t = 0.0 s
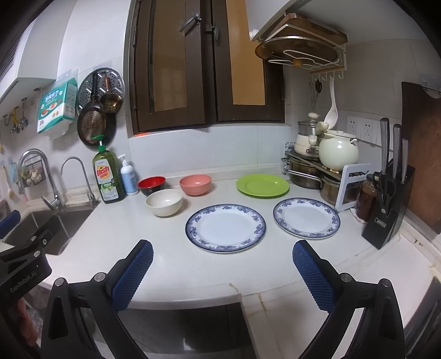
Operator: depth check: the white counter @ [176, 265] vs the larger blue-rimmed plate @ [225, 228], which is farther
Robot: larger blue-rimmed plate
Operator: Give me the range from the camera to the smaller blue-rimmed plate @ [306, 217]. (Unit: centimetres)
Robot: 48.2
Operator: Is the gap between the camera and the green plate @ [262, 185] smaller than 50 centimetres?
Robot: No.
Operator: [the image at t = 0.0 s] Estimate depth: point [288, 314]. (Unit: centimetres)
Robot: 22.3
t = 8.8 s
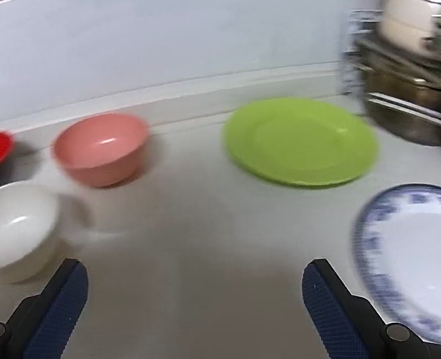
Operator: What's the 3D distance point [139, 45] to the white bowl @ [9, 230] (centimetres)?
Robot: 31.6
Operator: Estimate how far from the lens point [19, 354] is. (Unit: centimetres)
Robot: 6.1
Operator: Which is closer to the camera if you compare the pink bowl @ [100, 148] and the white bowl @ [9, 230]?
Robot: white bowl
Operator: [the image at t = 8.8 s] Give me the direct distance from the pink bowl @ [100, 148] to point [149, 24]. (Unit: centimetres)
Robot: 19.6
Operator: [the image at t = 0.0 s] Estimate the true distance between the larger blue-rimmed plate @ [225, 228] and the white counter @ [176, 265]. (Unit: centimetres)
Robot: 17.6
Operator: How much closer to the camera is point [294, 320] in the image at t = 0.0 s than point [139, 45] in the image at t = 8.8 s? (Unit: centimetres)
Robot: 25.6
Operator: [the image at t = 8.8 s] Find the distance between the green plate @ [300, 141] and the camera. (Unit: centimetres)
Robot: 48.2
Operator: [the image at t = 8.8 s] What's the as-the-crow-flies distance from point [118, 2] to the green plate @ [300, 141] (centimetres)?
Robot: 33.1
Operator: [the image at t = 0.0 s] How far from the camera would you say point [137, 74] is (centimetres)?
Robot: 58.4
